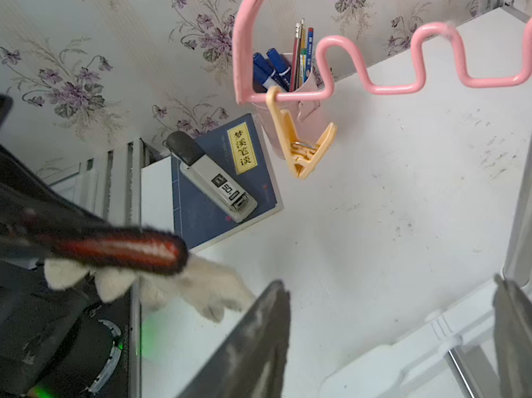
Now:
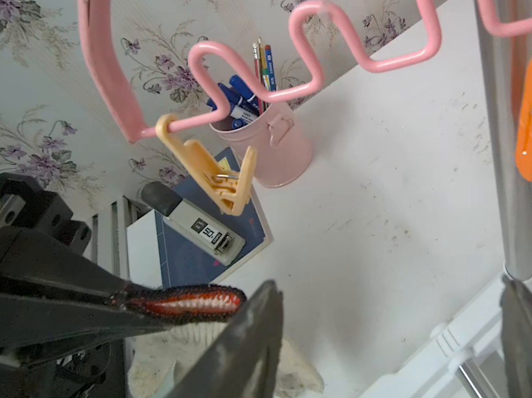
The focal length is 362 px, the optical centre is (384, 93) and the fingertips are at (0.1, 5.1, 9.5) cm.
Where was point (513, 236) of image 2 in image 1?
[521, 245]
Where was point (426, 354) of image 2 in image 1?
[420, 334]
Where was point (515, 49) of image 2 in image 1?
out of view
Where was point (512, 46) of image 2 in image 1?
out of view
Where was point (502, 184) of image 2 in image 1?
[525, 198]
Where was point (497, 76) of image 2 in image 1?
out of view
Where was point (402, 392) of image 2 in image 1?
[395, 363]
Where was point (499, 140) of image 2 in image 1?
out of view
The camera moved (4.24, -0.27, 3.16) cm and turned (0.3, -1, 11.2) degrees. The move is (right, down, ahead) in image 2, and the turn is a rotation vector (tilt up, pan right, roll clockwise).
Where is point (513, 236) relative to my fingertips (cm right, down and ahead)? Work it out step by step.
In image 1: (521, 245)
Lens distortion: small, but non-square pixels can throw off triangulation
Depth: about 24.4 cm
Right of the camera: about 8.7 cm
Down from the camera: about 9.0 cm
Offset = (right, down, depth) - fingertips = (8.7, 9.0, 24.4) - (0.1, 5.1, 9.5) = (8.6, 3.9, 14.9) cm
If I closed now, would that point be between the fingertips? no
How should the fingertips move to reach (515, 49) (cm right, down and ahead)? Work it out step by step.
In image 1: out of view, so can't triangulate
Depth: about 14.7 cm
Right of the camera = (x - centre x) * depth / focal length = (515 - 384) * 14.7 / 362 = 5.3 cm
Down from the camera = (y - centre y) * depth / focal length = (49 - 93) * 14.7 / 362 = -1.8 cm
Offset = (right, down, depth) - fingertips = (5.3, -1.8, 14.7) - (0.1, 5.1, 9.5) = (5.2, -6.9, 5.2) cm
If I closed now, would that point be between the fingertips? no
